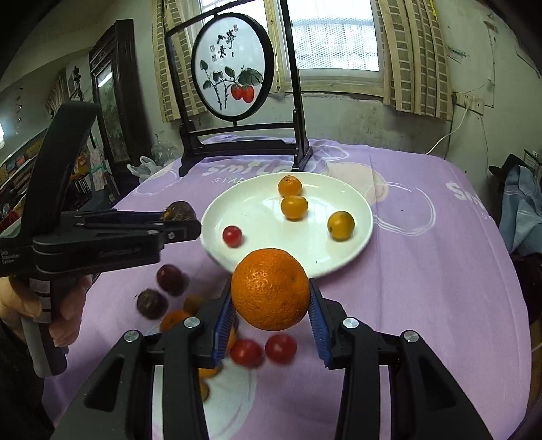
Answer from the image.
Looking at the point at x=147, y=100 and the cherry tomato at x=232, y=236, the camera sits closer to the cherry tomato at x=232, y=236.
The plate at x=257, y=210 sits 36.1 cm from the camera.
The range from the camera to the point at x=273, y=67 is 31.7 cm.
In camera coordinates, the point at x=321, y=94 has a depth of 85.7 cm.
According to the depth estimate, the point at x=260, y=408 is 13.9 cm from the camera.
